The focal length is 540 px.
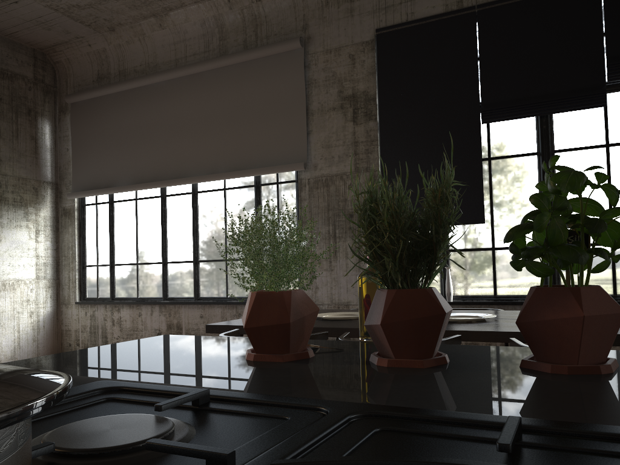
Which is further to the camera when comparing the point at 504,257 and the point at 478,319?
the point at 504,257

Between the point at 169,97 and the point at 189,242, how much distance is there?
222 cm

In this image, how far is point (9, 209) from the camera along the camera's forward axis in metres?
8.45

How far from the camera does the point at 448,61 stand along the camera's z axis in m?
6.33

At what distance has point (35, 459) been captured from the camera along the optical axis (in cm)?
44

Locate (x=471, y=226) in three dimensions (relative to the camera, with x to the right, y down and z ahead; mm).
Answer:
(1888, -276, 6255)

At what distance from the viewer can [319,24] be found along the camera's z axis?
708 cm

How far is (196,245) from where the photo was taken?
316 inches

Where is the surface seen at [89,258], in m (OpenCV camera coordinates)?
(-3.71, 0.14, 9.04)

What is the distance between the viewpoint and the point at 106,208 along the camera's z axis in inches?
350

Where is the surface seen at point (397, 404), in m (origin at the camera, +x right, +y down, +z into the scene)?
(0.10, 0.17, 0.60)

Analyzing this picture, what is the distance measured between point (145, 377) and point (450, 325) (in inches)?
126

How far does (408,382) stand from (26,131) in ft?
31.5

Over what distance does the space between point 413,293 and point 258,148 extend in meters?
6.81

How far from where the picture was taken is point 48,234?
29.7 ft

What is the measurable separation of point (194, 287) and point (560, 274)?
298 inches

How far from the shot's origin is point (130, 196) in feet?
28.4

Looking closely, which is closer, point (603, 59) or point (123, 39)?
point (603, 59)

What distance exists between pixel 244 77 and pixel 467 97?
10.2ft

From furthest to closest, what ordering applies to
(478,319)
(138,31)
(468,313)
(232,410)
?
(138,31)
(468,313)
(478,319)
(232,410)

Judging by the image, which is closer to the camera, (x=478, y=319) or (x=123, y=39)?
(x=478, y=319)

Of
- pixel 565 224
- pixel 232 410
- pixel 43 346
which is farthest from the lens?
pixel 43 346

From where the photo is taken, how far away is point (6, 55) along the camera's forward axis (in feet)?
28.0
